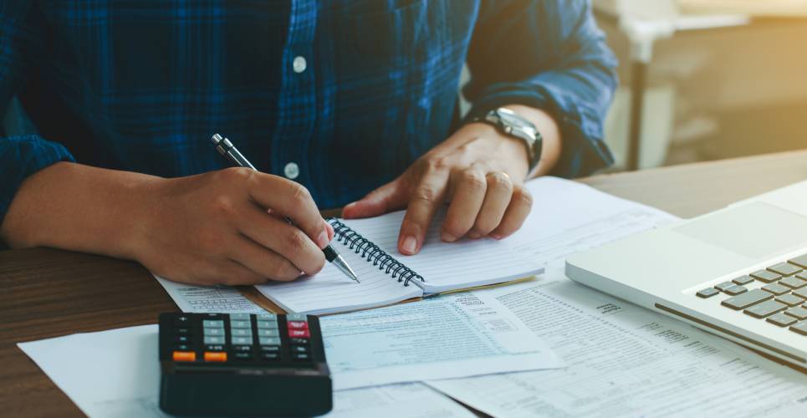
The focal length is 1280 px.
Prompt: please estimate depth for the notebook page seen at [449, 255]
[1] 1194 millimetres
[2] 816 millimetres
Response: [2]

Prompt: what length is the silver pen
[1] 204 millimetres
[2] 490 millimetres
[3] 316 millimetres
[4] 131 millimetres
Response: [4]

